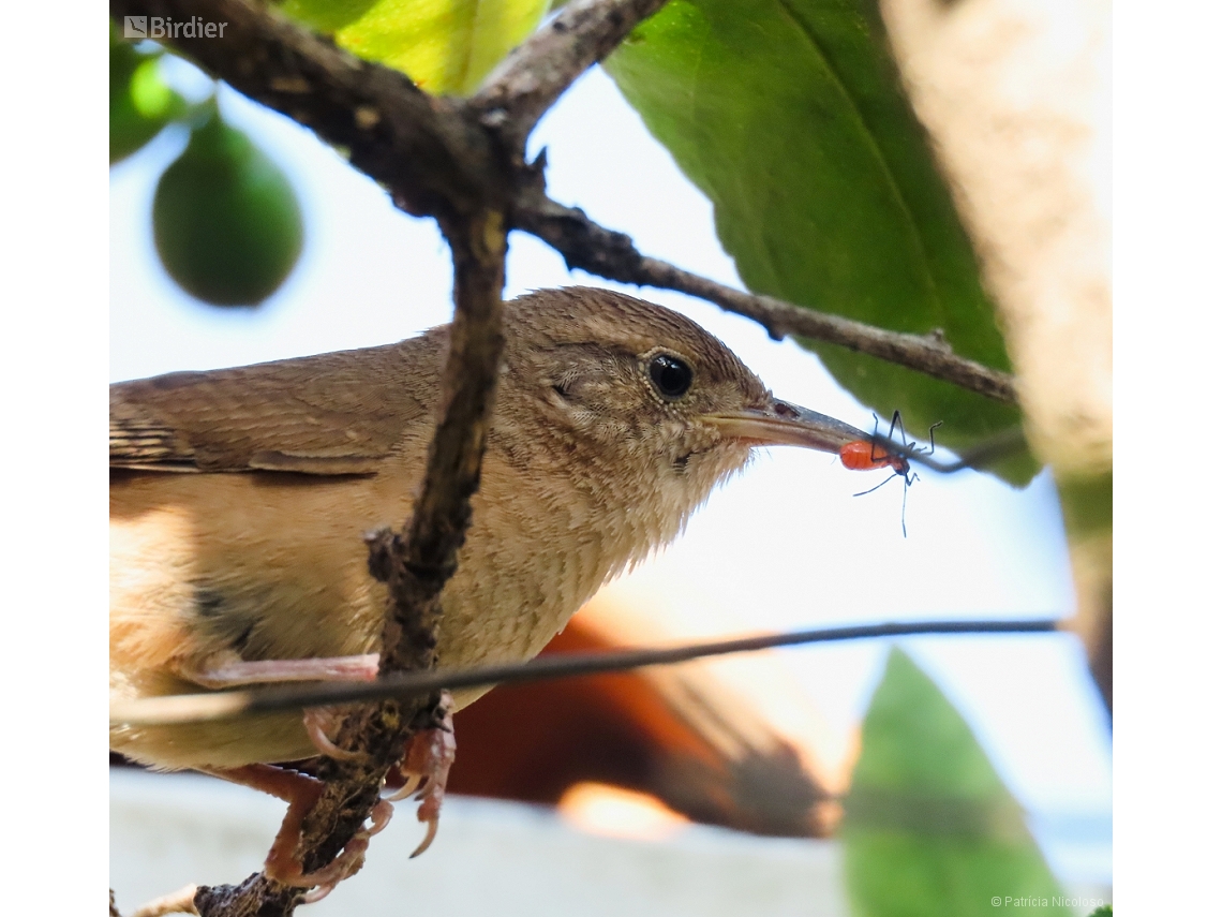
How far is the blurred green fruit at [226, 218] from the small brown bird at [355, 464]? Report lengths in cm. 3.3 centimetres
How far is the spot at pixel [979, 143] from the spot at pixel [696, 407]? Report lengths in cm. 4.1 centimetres
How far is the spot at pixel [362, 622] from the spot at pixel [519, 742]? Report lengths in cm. 3.6 centimetres
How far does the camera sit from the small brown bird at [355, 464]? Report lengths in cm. 17.8 centimetres
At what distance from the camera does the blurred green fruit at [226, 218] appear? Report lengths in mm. 193 millimetres
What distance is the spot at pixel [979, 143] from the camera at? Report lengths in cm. 19.8 centimetres
